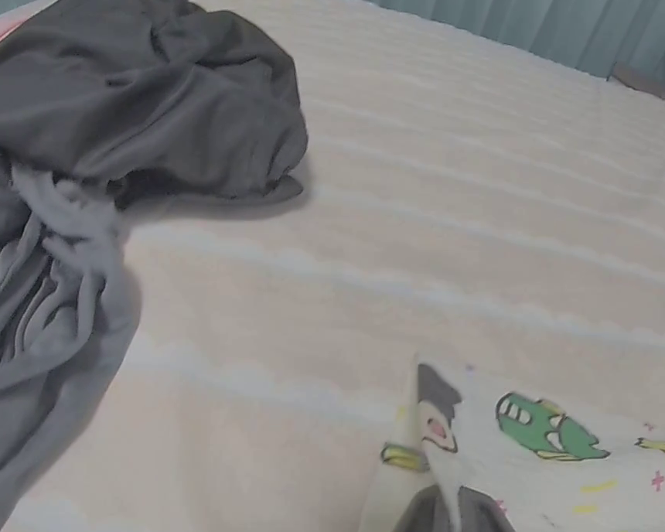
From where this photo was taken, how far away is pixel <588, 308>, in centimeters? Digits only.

22.5

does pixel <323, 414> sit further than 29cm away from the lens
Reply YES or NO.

NO

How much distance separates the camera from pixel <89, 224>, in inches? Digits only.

7.6

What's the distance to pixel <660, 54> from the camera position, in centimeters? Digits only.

112.1

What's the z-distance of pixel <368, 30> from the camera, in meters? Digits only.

0.715

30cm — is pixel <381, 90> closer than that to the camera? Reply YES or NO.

NO

